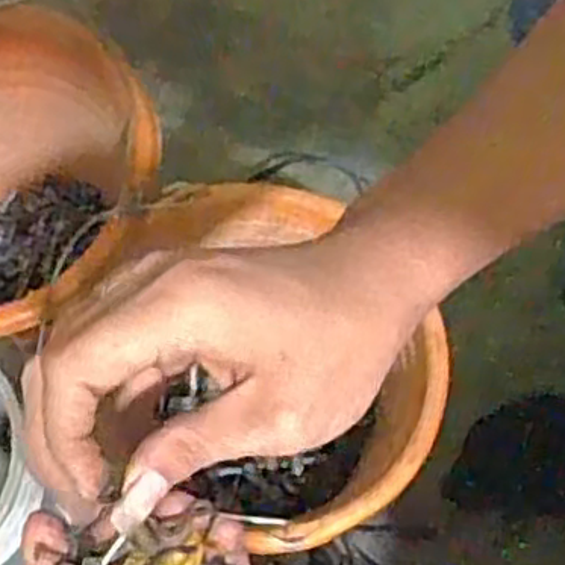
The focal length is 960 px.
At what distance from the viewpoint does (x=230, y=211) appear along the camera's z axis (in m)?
0.67

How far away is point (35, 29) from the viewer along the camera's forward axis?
0.74 metres

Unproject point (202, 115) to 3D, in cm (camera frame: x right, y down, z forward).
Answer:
(-7.3, -14.6, 87.6)

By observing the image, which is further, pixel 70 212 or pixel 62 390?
pixel 70 212

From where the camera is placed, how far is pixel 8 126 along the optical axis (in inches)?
30.22

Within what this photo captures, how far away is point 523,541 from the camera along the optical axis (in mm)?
706

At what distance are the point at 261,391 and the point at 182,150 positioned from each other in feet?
1.89

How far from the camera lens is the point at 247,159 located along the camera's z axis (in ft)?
2.86

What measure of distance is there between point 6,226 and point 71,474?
1.790 feet

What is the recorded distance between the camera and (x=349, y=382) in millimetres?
315

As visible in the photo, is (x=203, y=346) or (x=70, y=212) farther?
(x=70, y=212)

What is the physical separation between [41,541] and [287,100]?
2.057 ft

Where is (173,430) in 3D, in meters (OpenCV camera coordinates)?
(-0.035, 0.048, 0.306)

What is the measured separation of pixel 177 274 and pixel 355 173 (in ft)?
1.84

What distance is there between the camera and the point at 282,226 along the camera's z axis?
68.3 centimetres

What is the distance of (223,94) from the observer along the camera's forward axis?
88.3cm

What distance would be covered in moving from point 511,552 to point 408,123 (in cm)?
37.4

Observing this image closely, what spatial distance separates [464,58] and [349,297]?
2.007ft

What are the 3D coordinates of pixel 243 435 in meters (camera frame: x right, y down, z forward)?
(-0.013, 0.050, 0.308)

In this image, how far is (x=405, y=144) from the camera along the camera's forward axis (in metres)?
0.85
